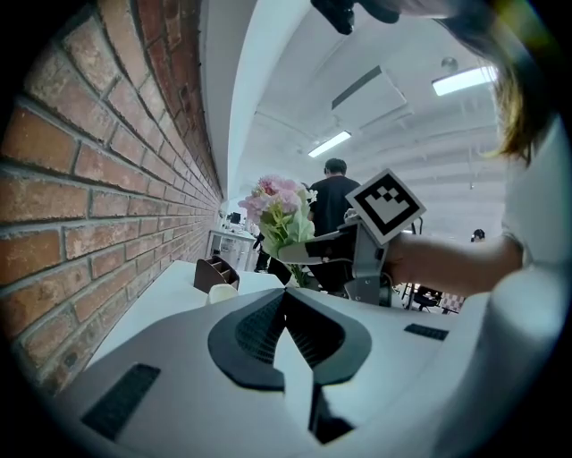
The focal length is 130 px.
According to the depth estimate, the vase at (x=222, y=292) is 178 mm from the camera.
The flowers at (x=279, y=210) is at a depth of 189 mm.
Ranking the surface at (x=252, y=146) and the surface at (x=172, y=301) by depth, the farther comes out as the surface at (x=252, y=146).
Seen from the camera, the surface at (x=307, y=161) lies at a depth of 3527 mm.
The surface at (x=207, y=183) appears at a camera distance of 1012 mm.
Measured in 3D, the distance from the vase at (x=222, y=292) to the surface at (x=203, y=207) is 1138 mm.
